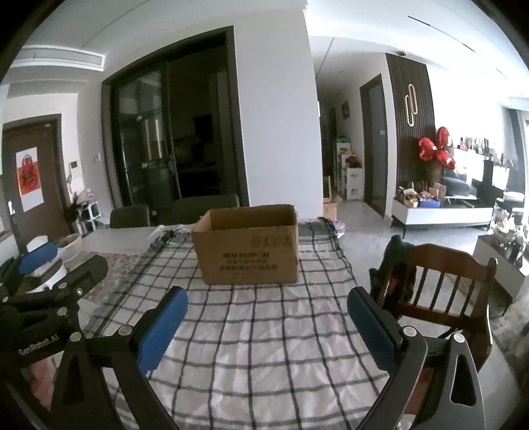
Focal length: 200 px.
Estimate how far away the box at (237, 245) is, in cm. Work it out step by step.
True size ~ 23.0 cm
Endpoints: (194, 247), (297, 243)
Size in pixels = sqrt((297 - 194)**2 + (247 - 243)**2) = 103 px
Depth = focal length * true size / size in pixels = 200 * 23.0 / 103 = 44.7 cm
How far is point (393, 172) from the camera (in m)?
2.17
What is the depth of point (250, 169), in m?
1.54
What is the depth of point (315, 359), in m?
0.28
